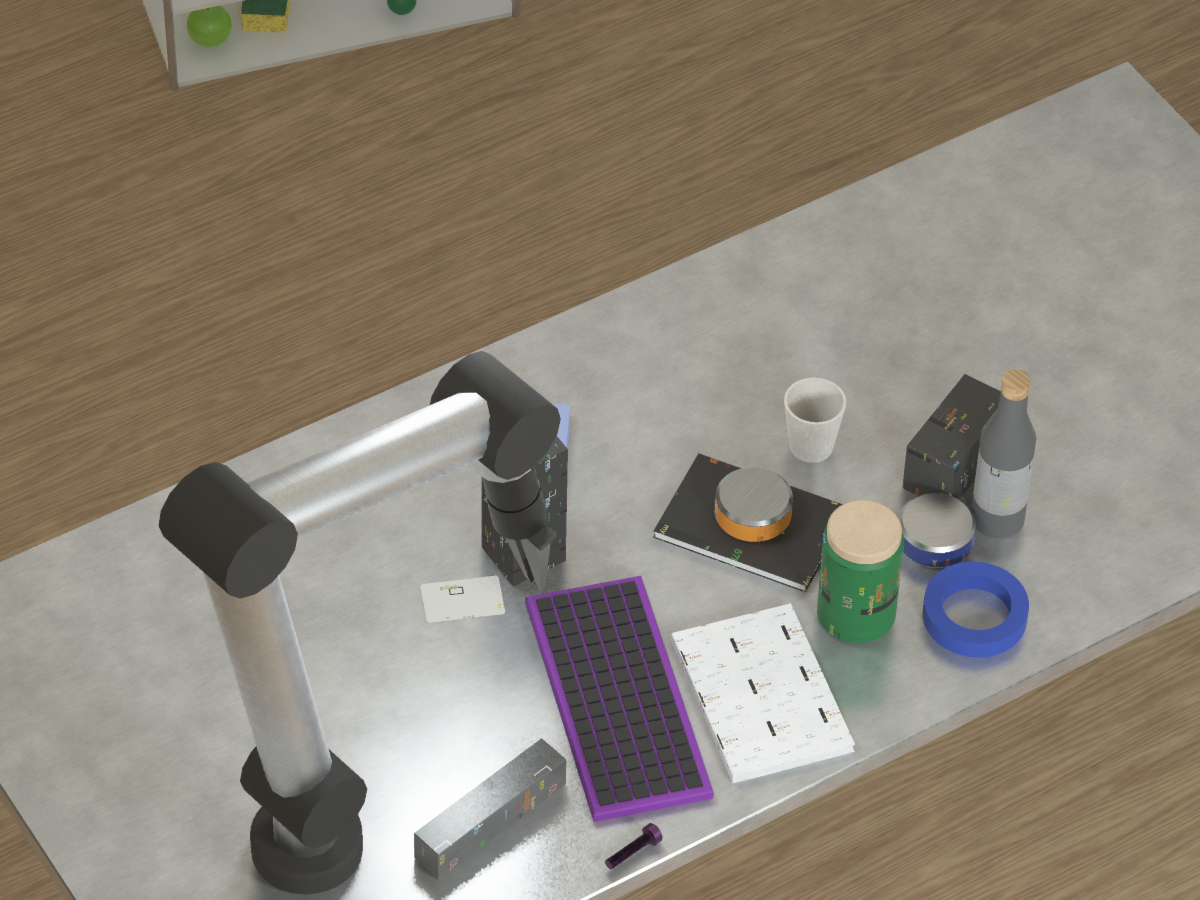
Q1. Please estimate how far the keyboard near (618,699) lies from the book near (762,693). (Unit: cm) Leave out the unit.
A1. 15

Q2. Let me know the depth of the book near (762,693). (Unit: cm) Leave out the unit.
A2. 476

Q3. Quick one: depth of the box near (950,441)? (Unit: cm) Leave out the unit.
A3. 492

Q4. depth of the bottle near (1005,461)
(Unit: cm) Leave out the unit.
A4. 483

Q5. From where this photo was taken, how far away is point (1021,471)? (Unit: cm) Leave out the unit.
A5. 485

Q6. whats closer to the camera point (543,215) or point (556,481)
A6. point (556,481)

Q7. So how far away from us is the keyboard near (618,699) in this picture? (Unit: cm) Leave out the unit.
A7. 475

